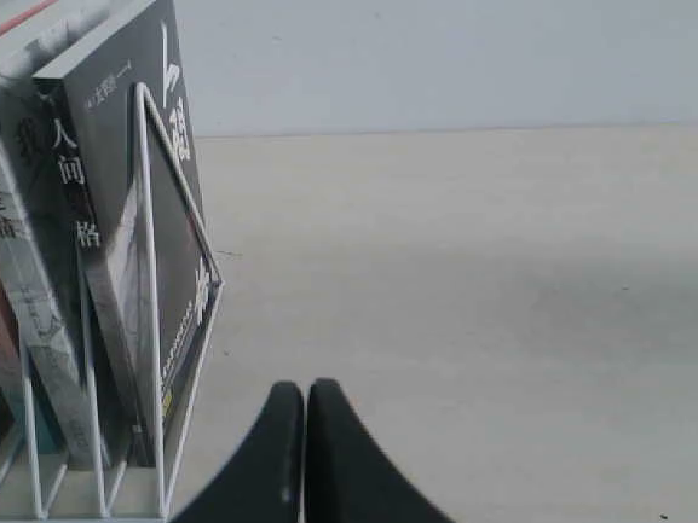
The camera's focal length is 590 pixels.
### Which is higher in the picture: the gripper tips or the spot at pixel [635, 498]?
In the picture, the gripper tips appear higher than the spot at pixel [635, 498].

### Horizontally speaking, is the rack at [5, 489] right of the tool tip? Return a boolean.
false

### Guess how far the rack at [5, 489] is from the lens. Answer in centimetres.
Looks like 31.3 cm.

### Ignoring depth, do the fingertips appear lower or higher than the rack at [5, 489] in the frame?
In the frame, the fingertips appear higher than the rack at [5, 489].

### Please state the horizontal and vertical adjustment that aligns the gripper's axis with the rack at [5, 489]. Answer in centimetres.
The gripper should go 15.6 cm left and 14.7 cm down.

